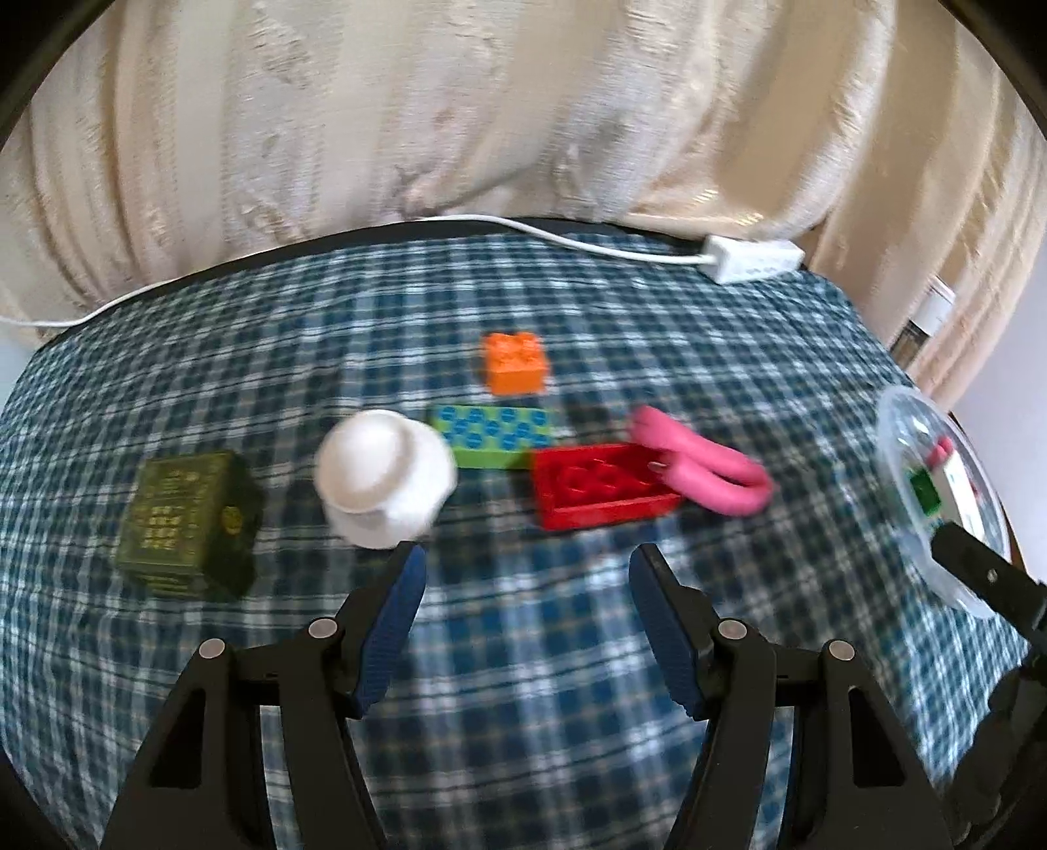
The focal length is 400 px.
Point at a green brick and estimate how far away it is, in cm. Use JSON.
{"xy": [489, 438], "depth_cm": 19.2}
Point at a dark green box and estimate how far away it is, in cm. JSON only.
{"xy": [190, 524], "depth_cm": 12.4}
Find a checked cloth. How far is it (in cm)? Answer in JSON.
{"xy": [529, 721], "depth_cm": 12.8}
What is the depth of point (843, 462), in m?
0.221
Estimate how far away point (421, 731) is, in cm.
12.0
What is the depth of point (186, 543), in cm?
11.8
